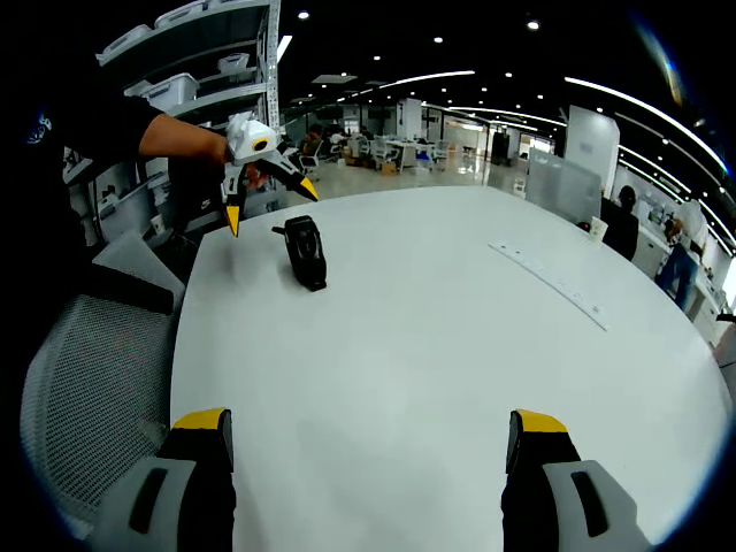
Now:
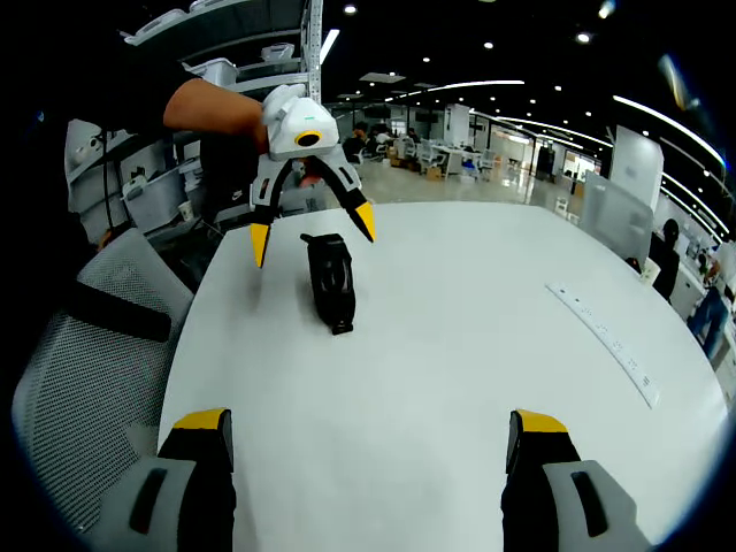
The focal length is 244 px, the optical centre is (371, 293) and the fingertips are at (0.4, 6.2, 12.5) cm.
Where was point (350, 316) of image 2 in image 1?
[323, 275]
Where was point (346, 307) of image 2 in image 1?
[319, 269]
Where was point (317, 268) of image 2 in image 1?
[294, 238]
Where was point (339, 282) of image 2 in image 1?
[312, 249]
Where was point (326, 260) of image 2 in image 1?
[300, 230]
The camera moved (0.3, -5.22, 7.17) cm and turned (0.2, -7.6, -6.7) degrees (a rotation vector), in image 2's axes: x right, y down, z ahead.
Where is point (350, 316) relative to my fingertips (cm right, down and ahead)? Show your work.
Same point in image 1: (323, 275)
Lens distortion: small
Without the rotation = (323, 275) rotated by (-0.2, 7.6, 6.7) degrees = (358, 273)
Parallax in y = 273 - 316 = -43 px
Pixels from centre = 273 - 293 = -20 px
Depth = (focal length × move down - pixels from centre × move ahead) / parallax = (244 × (-5.22) - (-20) × 7.17) / (-43) = (-1273.68 - (-143.4)) / (-43) = -1130.28 / (-43) = 26.3 cm
Right of the camera = (x - centre x) × depth / focal length = (350 - 371) × 26.3 / 244 = -2.3 cm
Down from the camera = (y - centre y) × depth / focal length = (316 - 293) × 26.3 / 244 = 2.5 cm
Offset = (right, down, depth) - fingertips = (-2.3, 2.5, 26.3) - (0.4, 6.2, 12.5) = (-2.7, -3.7, 13.8) cm
Would closing now pinch that exact spot? no
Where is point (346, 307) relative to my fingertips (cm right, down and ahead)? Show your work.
Same point in image 1: (319, 269)
Lens distortion: small
Without the rotation = (319, 269) rotated by (-0.2, 7.6, 6.7) degrees = (355, 266)
Parallax in y = 266 - 307 = -41 px
Pixels from centre = 266 - 293 = -27 px
Depth = (focal length × move down - pixels from centre × move ahead) / parallax = (244 × (-5.22) - (-27) × 7.17) / (-41) = (-1273.68 - (-193.59)) / (-41) = -1080.09 / (-41) = 26.3 cm
Right of the camera = (x - centre x) × depth / focal length = (346 - 371) × 26.3 / 244 = -2.7 cm
Down from the camera = (y - centre y) × depth / focal length = (307 - 293) × 26.3 / 244 = 1.5 cm
Offset = (right, down, depth) - fingertips = (-2.7, 1.5, 26.3) - (0.4, 6.2, 12.5) = (-3.1, -4.7, 13.8) cm
Would closing now pinch that exact spot? no
